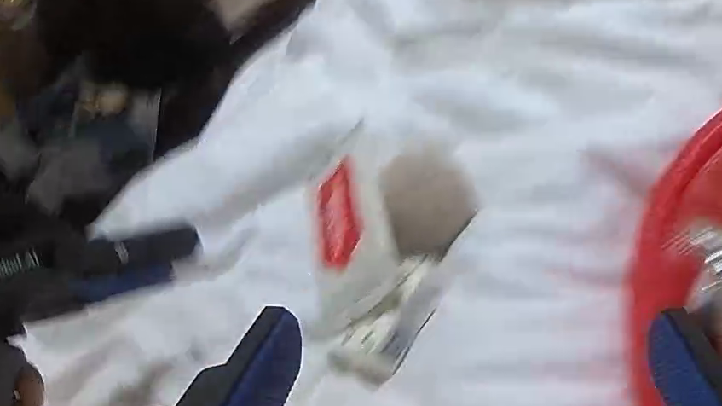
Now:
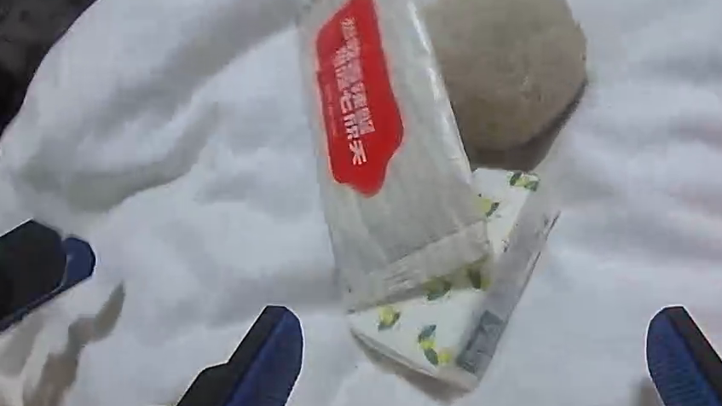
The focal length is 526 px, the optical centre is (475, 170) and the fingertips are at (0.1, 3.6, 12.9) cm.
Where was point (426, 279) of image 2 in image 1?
[369, 308]
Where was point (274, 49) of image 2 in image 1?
[293, 196]
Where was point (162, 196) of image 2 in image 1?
[214, 280]
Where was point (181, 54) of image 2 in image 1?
[227, 196]
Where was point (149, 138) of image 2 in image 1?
[208, 246]
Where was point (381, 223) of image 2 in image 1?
[348, 285]
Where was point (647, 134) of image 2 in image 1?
[503, 233]
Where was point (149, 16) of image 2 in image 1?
[200, 172]
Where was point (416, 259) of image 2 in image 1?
[364, 300]
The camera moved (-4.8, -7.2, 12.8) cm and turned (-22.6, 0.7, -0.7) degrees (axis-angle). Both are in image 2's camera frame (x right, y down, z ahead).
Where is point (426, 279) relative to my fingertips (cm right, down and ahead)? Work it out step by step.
In image 1: (369, 308)
Lens distortion: small
Without the rotation = (369, 308) rotated by (22.6, -0.7, 0.7) degrees = (364, 96)
Parallax in y = 96 - 279 = -183 px
Pixels from centre = 96 - 170 = -74 px
Depth = (focal length * move down - pixels from centre * move ahead) / parallax = (526 * (-7.2) - (-74) * 12.8) / (-183) = (-3787.2 - (-947.2)) / (-183) = -2840 / (-183) = 15.5 cm
Right of the camera = (x - centre x) * depth / focal length = (426 - 475) * 15.5 / 526 = -1.4 cm
Down from the camera = (y - centre y) * depth / focal length = (279 - 170) * 15.5 / 526 = 3.2 cm
Offset = (right, down, depth) - fingertips = (-1.4, 3.2, 15.5) - (0.1, 3.6, 12.9) = (-1.5, -0.4, 2.6) cm
Would closing now pinch that exact spot? no
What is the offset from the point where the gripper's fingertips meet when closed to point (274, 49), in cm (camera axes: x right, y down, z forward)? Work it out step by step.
In image 1: (293, 196)
Lens distortion: too large to triangulate
Depth: about 22.7 cm
Right of the camera: about -9.3 cm
Down from the camera: about -5.6 cm
Offset = (right, down, depth) - fingertips = (-9.3, -5.6, 22.7) - (0.1, 3.6, 12.9) = (-9.4, -9.2, 9.8) cm
Would closing now pinch that exact spot? no
